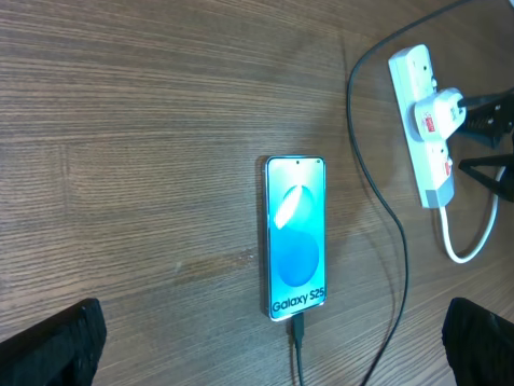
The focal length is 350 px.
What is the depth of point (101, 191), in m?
0.227
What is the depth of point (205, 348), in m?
0.279
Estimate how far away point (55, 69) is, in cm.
20.8
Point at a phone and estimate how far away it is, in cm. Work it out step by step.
Location: (293, 173)
Opposite edges: (294, 156), (295, 312)
Apparent size = sqrt((295 - 294)**2 + (312 - 156)**2) = 156 px
Physical size ~ 14.6 cm
Depth = focal length * physical size / apparent size = 350 * 14.6 / 156 = 32.8 cm
